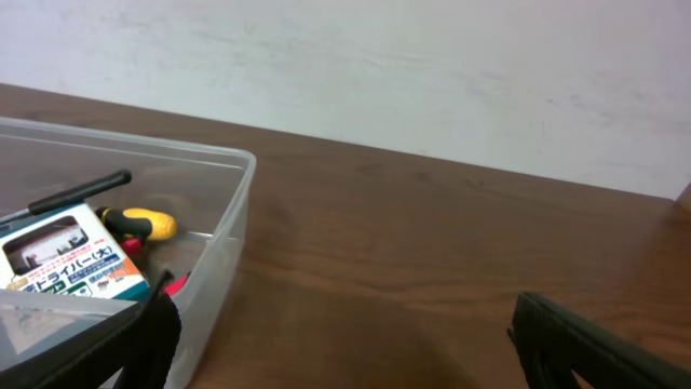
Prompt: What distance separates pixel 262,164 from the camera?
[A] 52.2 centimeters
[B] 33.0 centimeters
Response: [A] 52.2 centimeters

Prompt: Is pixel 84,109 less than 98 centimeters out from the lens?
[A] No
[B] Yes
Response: [B] Yes

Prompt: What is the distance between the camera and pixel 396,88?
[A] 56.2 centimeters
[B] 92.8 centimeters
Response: [A] 56.2 centimeters

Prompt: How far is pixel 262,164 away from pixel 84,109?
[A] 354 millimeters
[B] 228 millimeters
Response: [A] 354 millimeters

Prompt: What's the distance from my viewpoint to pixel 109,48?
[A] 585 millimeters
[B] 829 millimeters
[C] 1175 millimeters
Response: [A] 585 millimeters

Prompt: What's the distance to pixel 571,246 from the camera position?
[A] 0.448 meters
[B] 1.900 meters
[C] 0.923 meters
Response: [A] 0.448 meters

